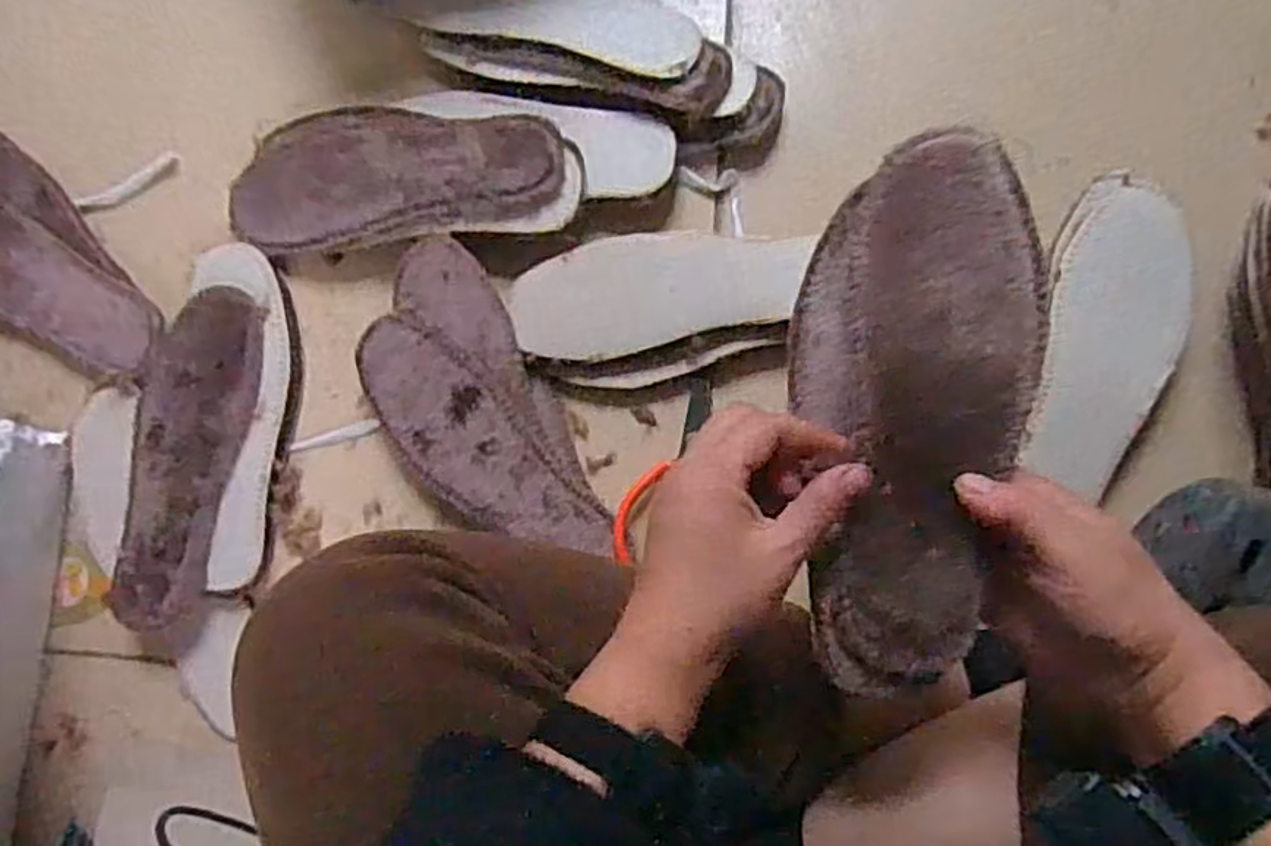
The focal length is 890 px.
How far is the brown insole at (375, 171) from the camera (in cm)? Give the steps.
Endpoints: (228, 200), (563, 138)
Physical span ~ 23.8 cm
Span in pixels = sqrt((563 - 228)**2 + (200 - 138)**2) = 341 px
Depth = focal length * physical span / span in pixels = 890 * 23.8 / 341 = 62.1 cm
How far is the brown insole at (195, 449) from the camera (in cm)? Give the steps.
Endpoints: (230, 286), (141, 647)
Physical span ~ 26.4 cm
Span in pixels = sqrt((230 - 141)**2 + (647 - 286)**2) = 372 px
Depth = focal length * physical span / span in pixels = 890 * 26.4 / 372 = 63.2 cm
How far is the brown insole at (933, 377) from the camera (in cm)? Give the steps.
Endpoints: (916, 134), (916, 688)
Physical span ~ 24.8 cm
Span in pixels = 688 - 134 = 554 px
Depth = focal length * physical span / span in pixels = 890 * 24.8 / 554 = 39.8 cm
